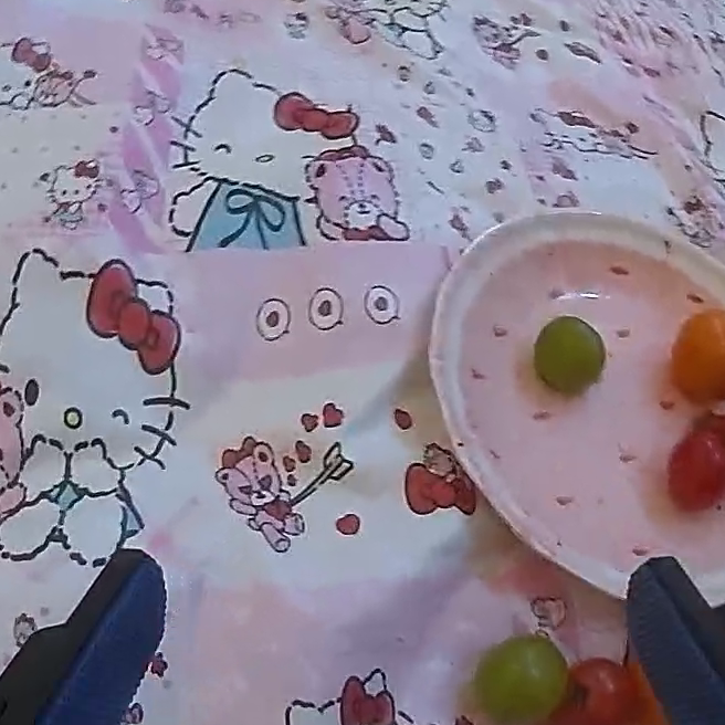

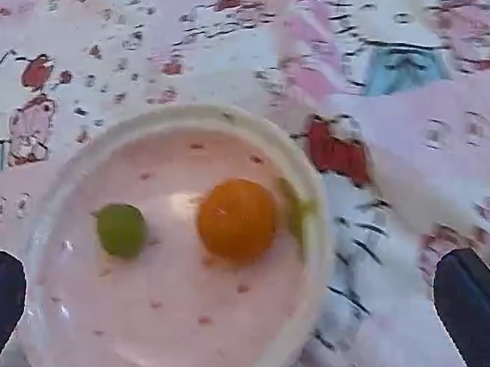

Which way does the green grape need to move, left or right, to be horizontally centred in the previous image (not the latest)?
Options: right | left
left
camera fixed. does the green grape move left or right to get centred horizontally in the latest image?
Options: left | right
right
